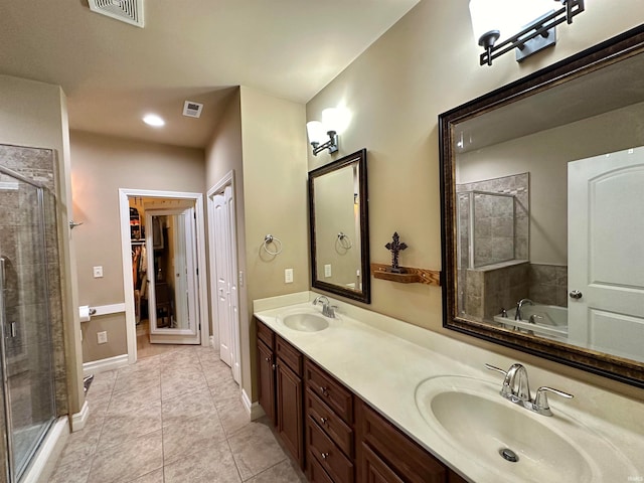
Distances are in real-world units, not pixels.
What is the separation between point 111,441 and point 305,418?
1.66m

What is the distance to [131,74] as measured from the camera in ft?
6.40

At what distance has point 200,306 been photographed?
3.71 m

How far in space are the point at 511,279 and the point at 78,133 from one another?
4.21 m

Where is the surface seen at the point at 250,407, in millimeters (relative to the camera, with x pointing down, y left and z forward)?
(1395, 606, 2221)

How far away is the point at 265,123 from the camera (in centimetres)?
224

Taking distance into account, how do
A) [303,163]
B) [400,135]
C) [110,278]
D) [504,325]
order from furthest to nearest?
[110,278] > [303,163] > [400,135] > [504,325]

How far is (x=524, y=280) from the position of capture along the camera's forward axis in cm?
110

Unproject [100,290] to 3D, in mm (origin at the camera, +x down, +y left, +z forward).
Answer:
(566, 2575, 3059)

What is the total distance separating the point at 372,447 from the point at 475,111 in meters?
1.49

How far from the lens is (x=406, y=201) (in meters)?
1.56

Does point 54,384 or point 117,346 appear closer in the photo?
point 54,384

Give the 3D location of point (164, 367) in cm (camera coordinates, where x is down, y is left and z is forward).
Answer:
(151, 188, 314)

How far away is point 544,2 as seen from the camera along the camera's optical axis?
947mm

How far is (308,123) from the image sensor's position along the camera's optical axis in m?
2.31

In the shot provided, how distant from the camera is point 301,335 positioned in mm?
1708

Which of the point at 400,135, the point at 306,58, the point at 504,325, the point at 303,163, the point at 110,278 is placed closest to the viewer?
the point at 504,325

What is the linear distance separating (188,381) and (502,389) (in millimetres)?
2942

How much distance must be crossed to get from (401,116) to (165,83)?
185 cm

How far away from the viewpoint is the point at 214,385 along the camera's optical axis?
107 inches

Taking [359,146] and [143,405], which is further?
[143,405]

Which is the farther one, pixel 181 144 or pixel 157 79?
pixel 181 144

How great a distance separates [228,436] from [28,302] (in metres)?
1.79
